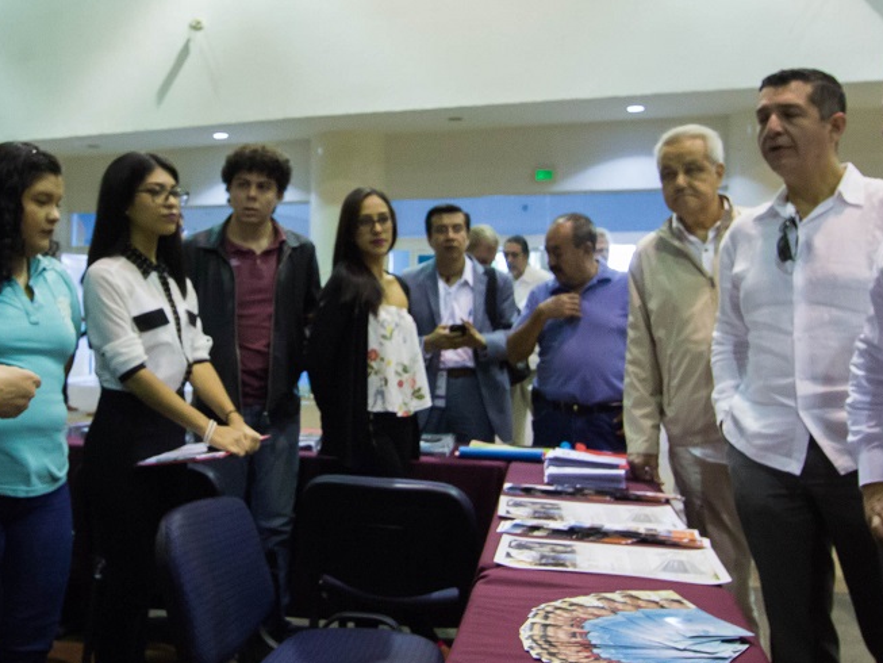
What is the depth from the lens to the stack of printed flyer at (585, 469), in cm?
247.7
